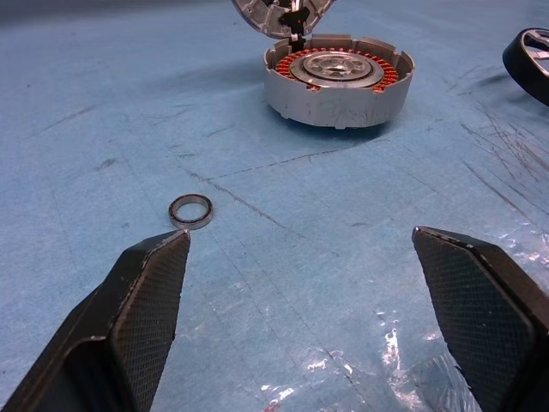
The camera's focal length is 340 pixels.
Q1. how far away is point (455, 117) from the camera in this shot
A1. approx. 223 mm

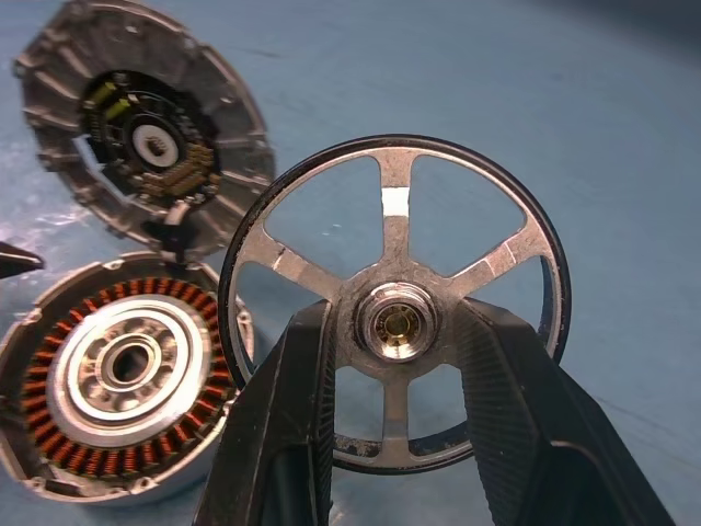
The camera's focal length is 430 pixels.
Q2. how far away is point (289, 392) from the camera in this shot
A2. approx. 67 mm

